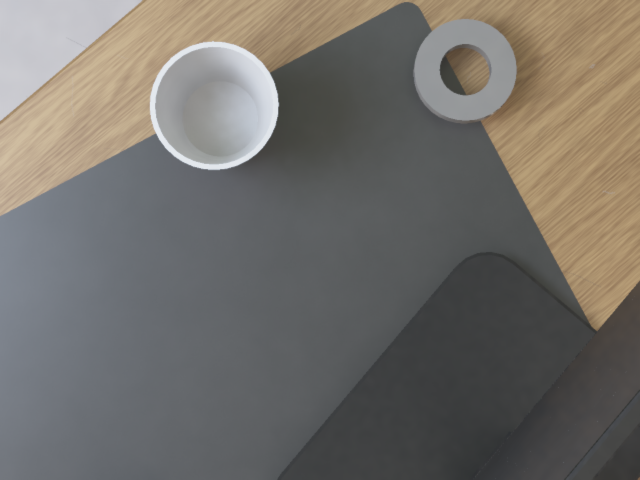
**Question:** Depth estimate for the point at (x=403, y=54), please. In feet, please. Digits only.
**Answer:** 4.9

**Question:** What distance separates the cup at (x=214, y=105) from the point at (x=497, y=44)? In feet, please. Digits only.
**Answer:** 0.6

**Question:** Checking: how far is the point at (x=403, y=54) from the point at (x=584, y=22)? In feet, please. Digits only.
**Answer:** 0.4

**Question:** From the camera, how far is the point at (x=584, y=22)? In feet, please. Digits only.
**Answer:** 4.9

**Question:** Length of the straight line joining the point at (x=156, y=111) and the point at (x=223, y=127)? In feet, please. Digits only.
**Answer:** 0.3

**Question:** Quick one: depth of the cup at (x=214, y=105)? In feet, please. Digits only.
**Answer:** 4.9

